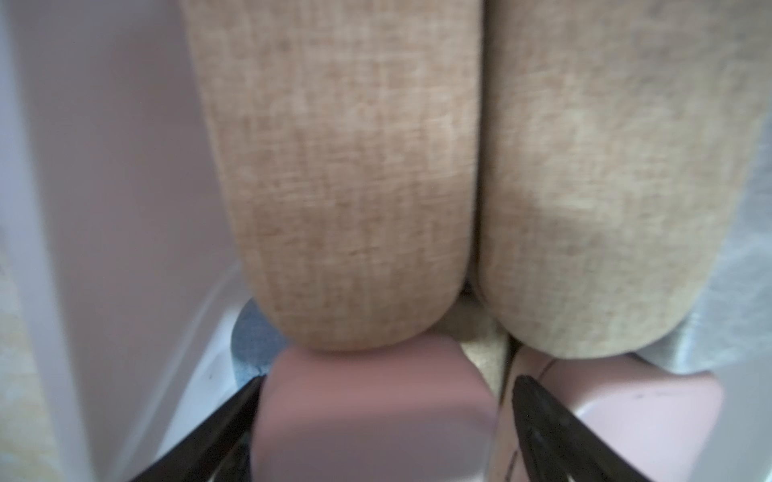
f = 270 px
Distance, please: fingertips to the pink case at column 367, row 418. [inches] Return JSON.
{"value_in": 1.2}
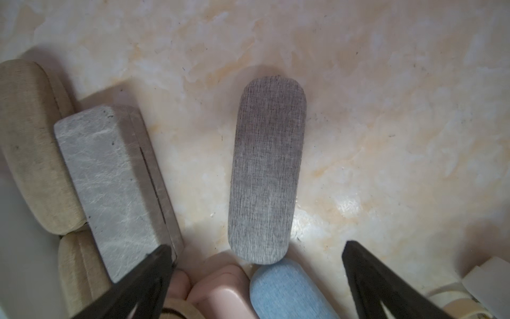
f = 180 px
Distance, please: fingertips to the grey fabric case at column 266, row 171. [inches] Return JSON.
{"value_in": 2.9}
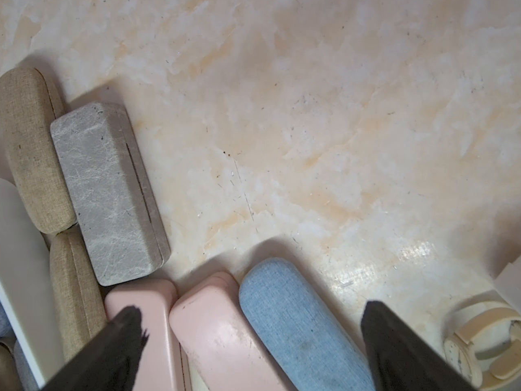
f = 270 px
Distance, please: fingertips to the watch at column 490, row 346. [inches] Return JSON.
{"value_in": 10.2}
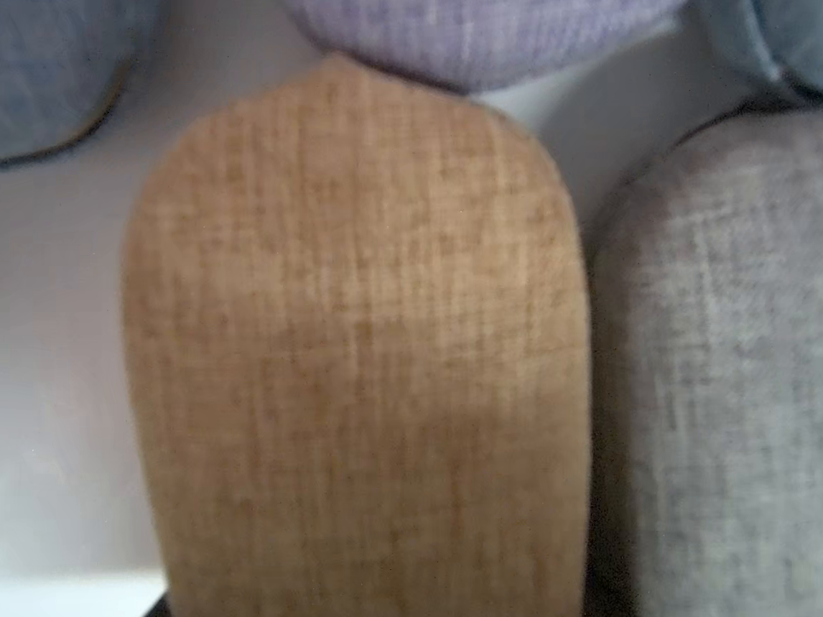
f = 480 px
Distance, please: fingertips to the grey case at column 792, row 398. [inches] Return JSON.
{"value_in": 2.9}
